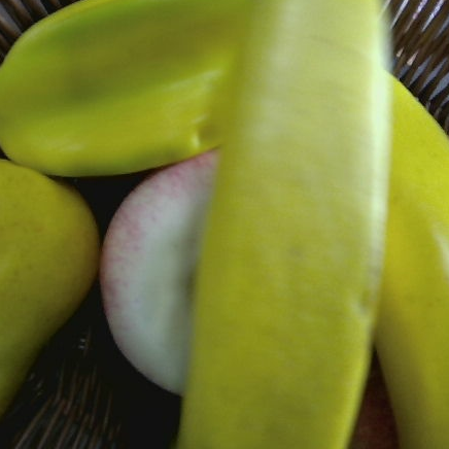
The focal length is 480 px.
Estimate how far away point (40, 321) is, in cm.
13.5
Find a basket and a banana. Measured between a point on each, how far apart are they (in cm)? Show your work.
Basket: pixel (81, 398), depth ≈ 19.3 cm
Banana: pixel (287, 283), depth ≈ 11.0 cm
Gap across the image ≈ 8.9 cm
Depth gap = 19.3 − 11.0 = 8.3 cm
Straight-line distance = √(gap across the image² + depth gap²) = √(8.9² + 8.3²) = 12.2 cm
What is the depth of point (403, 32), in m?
0.185
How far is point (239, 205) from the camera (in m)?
0.117
